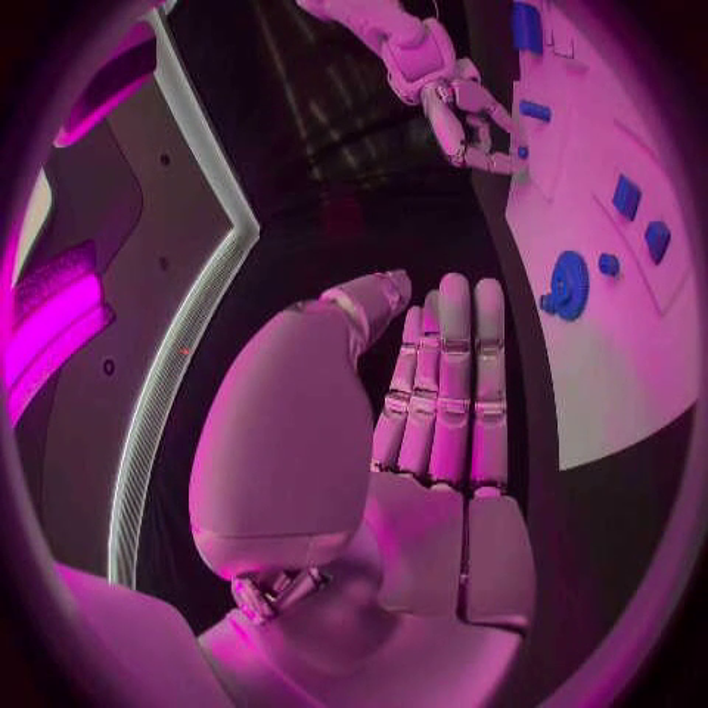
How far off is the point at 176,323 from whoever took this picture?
33.4 in.

